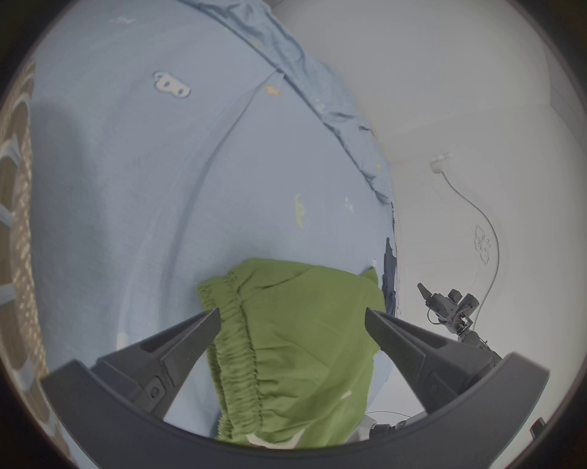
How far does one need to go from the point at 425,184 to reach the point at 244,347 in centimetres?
133.2

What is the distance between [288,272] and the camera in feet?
0.523

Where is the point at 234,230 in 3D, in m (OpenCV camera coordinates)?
(-0.056, -0.004, 0.145)

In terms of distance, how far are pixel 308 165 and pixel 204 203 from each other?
0.657ft

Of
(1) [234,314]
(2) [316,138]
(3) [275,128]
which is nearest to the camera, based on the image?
(1) [234,314]

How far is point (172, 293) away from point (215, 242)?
5.5 cm

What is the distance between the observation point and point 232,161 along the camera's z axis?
154 millimetres

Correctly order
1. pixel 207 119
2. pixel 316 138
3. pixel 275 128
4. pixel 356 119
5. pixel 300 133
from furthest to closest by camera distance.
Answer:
pixel 356 119 → pixel 316 138 → pixel 300 133 → pixel 275 128 → pixel 207 119

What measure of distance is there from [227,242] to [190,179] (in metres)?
0.066

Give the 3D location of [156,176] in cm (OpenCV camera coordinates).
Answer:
(-10.9, -4.7, 9.7)

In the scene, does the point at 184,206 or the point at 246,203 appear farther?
the point at 246,203

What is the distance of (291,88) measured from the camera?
29.1cm

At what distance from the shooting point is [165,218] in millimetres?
100

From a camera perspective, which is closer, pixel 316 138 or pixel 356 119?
pixel 316 138

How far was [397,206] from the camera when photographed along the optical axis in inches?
39.58

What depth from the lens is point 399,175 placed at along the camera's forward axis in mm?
1055

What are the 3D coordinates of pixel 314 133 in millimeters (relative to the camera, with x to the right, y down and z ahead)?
(48, -230, 319)

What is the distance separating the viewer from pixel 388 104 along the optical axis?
1011 mm

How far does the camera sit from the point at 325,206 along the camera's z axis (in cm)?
28.7

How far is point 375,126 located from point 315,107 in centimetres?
137.4

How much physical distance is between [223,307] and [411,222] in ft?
3.808

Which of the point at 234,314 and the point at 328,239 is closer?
the point at 234,314
